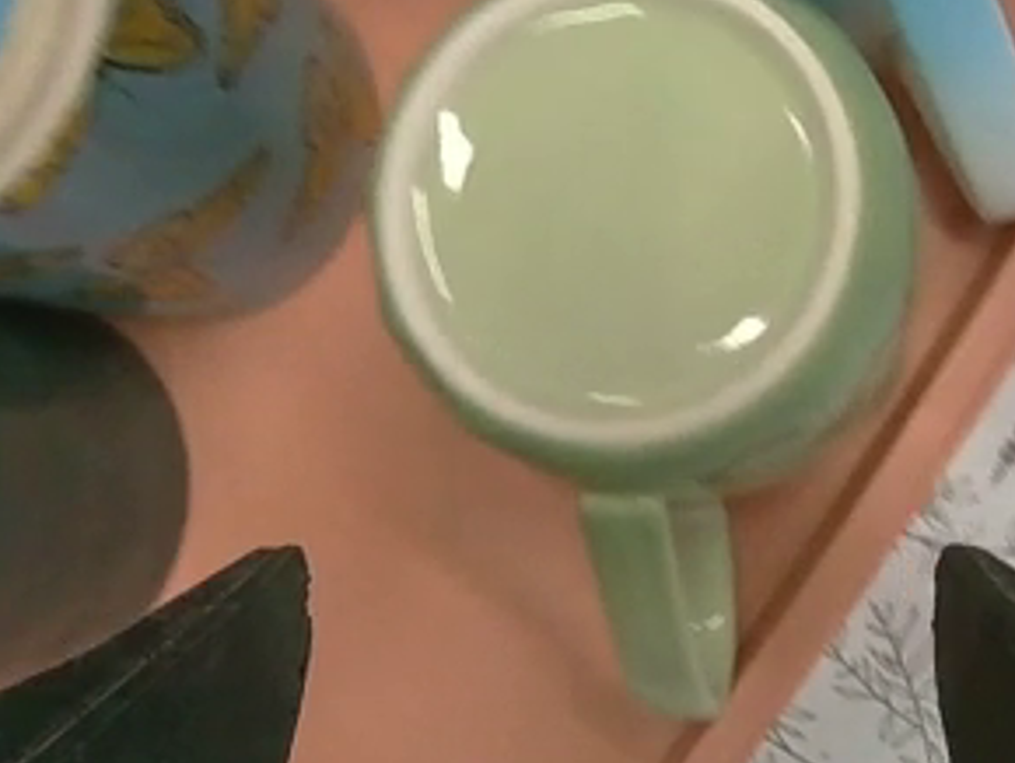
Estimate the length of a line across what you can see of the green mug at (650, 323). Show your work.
Actual span ≈ 7.4 cm
Endpoints: (482, 436), (907, 153)
Span in the image = sqrt((907 - 482)^2 + (436 - 153)^2) = 511 px
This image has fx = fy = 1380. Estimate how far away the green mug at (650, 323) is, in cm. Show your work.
Depth = focal length * actual span / span in the image = 1380 * 7.4 / 511 = 20.0 cm
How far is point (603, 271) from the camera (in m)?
0.20
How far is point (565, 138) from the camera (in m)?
0.20
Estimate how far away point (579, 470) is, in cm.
20.1
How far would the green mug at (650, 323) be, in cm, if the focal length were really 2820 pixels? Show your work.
Depth = focal length * actual span / span in the image = 2820 * 7.4 / 511 = 40.8 cm
